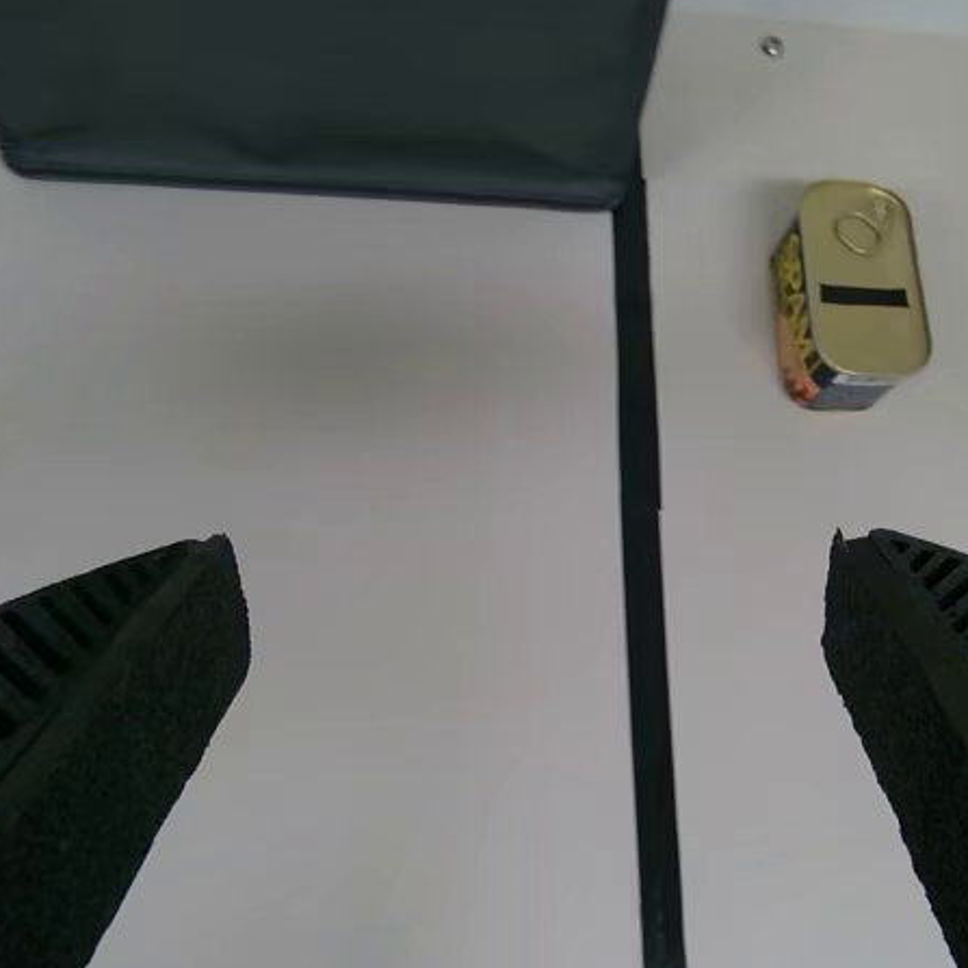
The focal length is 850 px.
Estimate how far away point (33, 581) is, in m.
0.348
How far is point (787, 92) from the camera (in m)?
0.471
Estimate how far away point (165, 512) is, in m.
0.362
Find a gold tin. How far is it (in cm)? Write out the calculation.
Position in the image: (852, 315)
Opposite edges: (842, 183), (858, 408)
Size in the image = √((858 - 842)² + (408 - 183)²) = 226 px
Real size ≈ 10.7 cm
Depth = focal length × real size / size in the image = 850 × 10.7 / 226 = 40.2 cm
